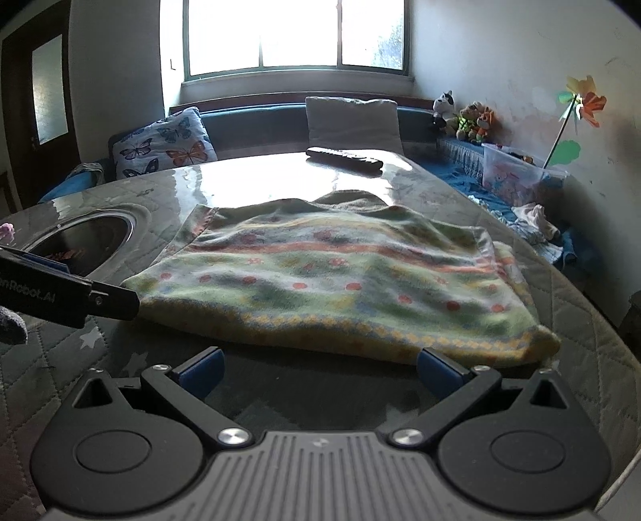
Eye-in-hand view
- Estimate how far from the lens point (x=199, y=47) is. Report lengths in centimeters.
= 189.3
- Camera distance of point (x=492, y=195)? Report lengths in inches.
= 50.4
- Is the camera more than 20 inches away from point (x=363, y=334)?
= No.
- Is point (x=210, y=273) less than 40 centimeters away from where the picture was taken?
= Yes.
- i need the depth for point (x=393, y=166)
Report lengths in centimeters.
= 52.6
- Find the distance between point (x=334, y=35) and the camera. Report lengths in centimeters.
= 203.0
